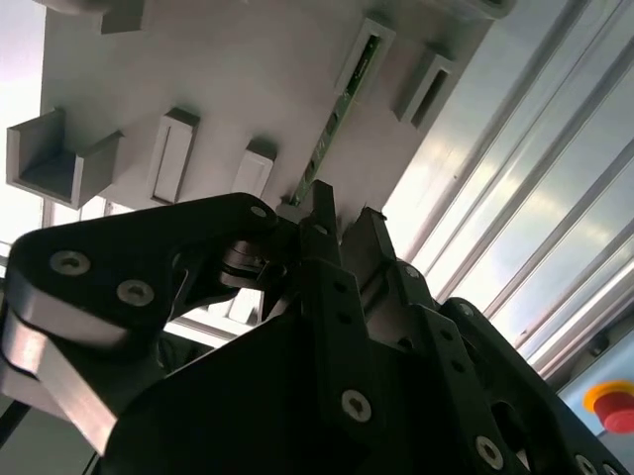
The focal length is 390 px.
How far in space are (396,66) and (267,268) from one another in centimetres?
14.2

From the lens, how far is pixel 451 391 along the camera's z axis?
0.075m

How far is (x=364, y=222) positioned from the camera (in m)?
0.153

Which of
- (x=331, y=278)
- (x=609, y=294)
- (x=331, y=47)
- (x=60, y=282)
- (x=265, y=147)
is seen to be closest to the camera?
(x=60, y=282)

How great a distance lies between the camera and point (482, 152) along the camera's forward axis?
23.1 cm

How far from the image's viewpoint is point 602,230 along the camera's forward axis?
0.253 metres

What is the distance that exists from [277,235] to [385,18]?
13.6 centimetres

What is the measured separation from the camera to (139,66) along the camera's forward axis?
20.6cm

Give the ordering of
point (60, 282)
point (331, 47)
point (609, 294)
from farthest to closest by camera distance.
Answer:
point (609, 294)
point (331, 47)
point (60, 282)

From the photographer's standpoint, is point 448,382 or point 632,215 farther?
point 632,215

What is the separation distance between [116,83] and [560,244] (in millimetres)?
291

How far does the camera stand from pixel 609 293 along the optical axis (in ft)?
0.912

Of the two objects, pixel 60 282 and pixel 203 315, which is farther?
pixel 203 315

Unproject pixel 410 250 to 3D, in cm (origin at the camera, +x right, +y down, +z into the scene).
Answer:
(6.5, 1.1, 26.9)

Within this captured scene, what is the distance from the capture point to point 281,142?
0.224m

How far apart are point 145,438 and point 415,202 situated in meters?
0.219

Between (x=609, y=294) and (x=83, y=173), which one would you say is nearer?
(x=83, y=173)

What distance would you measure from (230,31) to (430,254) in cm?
18.4

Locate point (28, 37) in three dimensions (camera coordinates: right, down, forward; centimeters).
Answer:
(-15.4, -10.6, 20.8)

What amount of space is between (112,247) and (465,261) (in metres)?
0.241

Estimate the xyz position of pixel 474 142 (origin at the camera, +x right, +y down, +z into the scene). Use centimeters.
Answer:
(9.2, -5.4, 22.7)

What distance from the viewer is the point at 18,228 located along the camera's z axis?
27.4cm

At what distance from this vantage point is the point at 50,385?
71 mm
